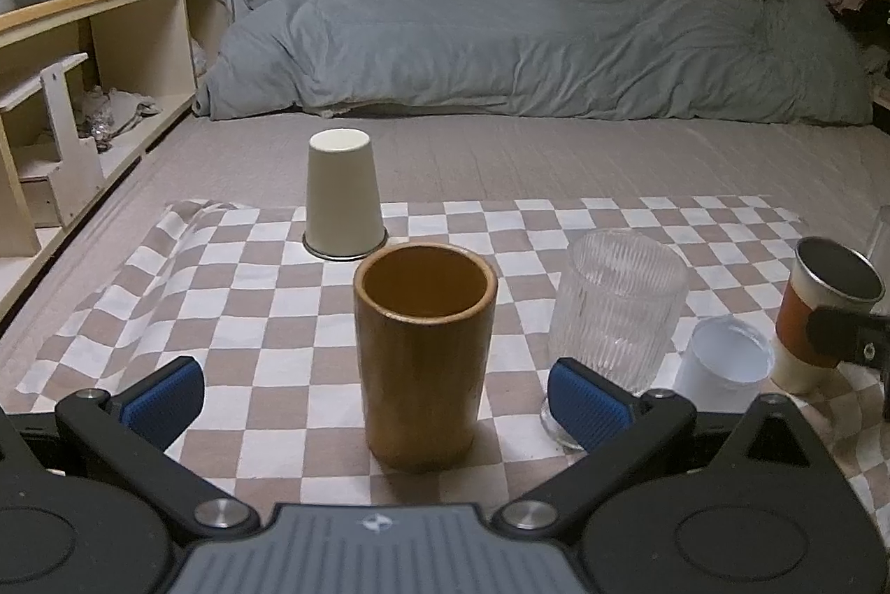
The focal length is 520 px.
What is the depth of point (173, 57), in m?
1.086
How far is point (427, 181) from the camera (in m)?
0.814
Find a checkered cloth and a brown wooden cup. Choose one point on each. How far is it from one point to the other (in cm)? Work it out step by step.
Checkered cloth: pixel (223, 286), depth ~ 45.0 cm
Brown wooden cup: pixel (425, 302), depth ~ 29.3 cm
Gap across the image ~ 16.3 cm
Depth gap = 45.0 - 29.3 = 15.7 cm
Straight-line distance = sqrt(gap across the image**2 + depth gap**2) = sqrt(16.3**2 + 15.7**2) = 22.6 cm
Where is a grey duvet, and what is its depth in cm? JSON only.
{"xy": [499, 31], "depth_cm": 107.1}
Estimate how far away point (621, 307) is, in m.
0.232
